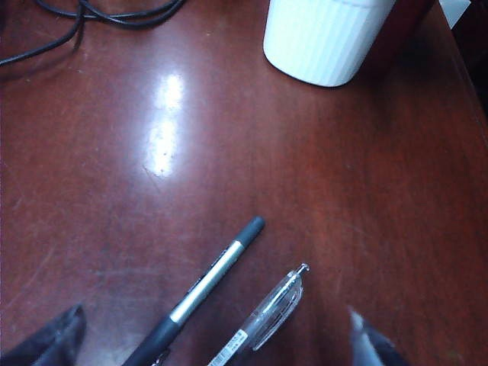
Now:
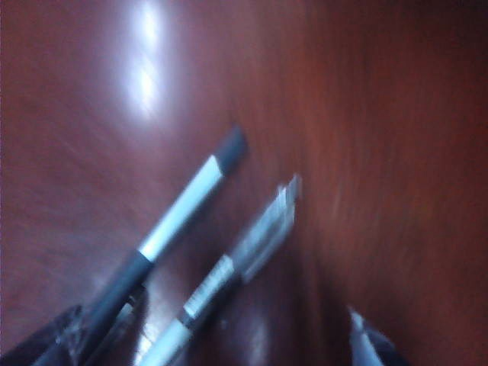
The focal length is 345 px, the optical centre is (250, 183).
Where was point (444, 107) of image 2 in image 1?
[433, 209]
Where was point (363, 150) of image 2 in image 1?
[363, 242]
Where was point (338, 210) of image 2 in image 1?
[341, 294]
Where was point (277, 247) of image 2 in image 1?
[286, 324]
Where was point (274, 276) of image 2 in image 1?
[283, 351]
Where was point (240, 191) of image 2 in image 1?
[257, 271]
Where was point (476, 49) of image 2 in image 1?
[460, 160]
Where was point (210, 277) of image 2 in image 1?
[227, 348]
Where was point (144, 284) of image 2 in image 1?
[170, 346]
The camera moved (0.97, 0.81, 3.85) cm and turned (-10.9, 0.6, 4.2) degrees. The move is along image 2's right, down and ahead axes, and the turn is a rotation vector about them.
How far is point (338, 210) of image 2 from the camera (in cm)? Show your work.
In image 1: (341, 294)
Lens distortion: small
Without the rotation = (341, 294) rotated by (10.9, -0.6, -4.2) degrees = (339, 218)
Disparity in y = 218 - 210 = 8 px, too small to triangulate
Estimated depth ≈ 18.7 cm
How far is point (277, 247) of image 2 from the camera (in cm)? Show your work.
In image 1: (286, 324)
Lens distortion: small
Without the rotation = (286, 324) rotated by (10.9, -0.6, -4.2) degrees = (288, 249)
Disparity in x = 288 - 277 = 11 px
Pixels from centre = 288 - 250 = 38 px
Depth = (focal length * move right - pixels from centre * move ahead) / disparity = (345 * 0.97 - 38 * 3.85) / 11 = (334.65 - 146.3) / 11 = 188.35 / 11 = 17.1 cm
